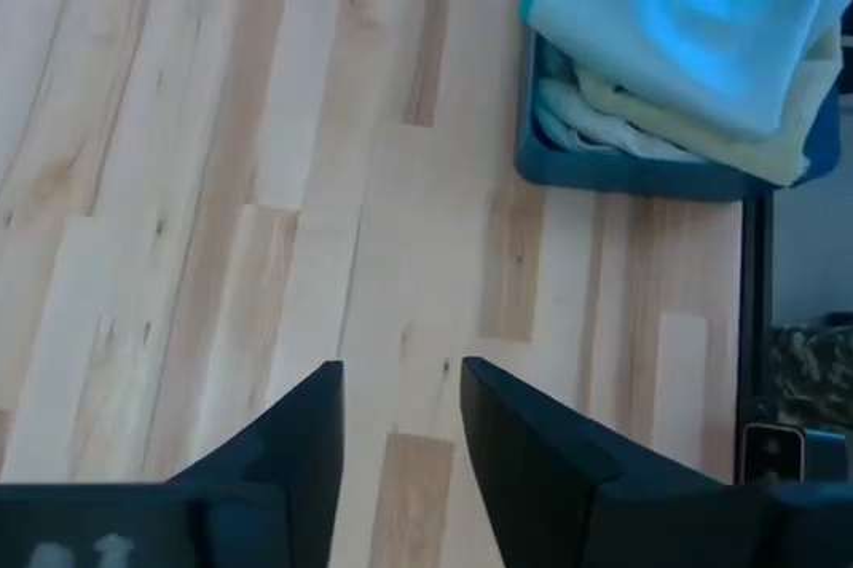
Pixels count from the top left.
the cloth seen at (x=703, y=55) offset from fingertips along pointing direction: 21.3 cm
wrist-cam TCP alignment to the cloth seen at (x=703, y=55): 18.3 cm right, 8.2 cm up
